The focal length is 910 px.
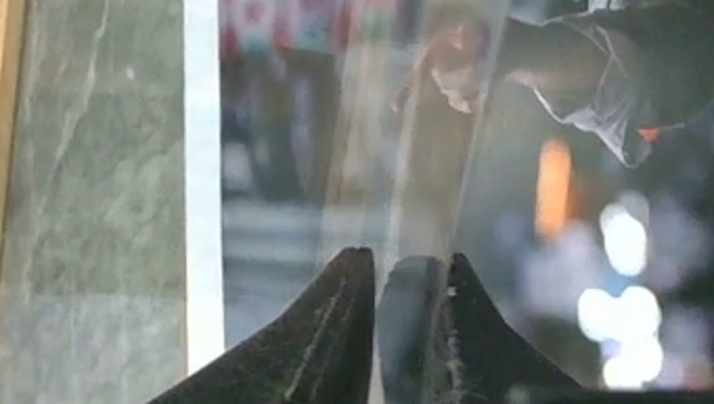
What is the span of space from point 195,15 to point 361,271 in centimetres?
15.6

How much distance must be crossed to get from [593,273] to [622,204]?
0.015 meters

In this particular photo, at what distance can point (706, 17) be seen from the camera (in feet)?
0.514

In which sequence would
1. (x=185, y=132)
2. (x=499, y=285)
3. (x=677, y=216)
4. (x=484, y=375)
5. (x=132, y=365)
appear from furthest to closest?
1. (x=132, y=365)
2. (x=185, y=132)
3. (x=499, y=285)
4. (x=677, y=216)
5. (x=484, y=375)

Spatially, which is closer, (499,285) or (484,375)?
(484,375)

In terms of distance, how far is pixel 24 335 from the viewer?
363 millimetres

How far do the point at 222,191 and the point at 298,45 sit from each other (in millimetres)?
50

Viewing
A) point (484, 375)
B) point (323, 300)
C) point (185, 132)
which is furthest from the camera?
point (185, 132)

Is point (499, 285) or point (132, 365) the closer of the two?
point (499, 285)

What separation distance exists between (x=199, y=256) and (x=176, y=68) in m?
0.059

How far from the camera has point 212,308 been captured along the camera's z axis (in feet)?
0.871

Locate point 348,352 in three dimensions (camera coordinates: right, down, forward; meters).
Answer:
(-0.001, 0.017, 0.103)

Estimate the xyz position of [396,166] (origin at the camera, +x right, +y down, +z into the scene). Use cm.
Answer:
(1.0, -0.8, 21.2)

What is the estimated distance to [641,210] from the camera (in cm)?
16.8

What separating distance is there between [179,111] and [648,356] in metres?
0.168

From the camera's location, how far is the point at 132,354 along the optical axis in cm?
30.6

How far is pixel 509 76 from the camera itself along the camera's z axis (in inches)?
7.40

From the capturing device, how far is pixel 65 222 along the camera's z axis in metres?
0.336

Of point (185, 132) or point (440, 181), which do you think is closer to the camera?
point (440, 181)

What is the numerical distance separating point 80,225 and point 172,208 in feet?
0.188

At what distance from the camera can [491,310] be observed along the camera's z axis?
112mm

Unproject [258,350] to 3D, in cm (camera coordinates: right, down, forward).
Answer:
(-1.0, 1.6, 10.0)

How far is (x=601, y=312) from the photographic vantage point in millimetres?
175
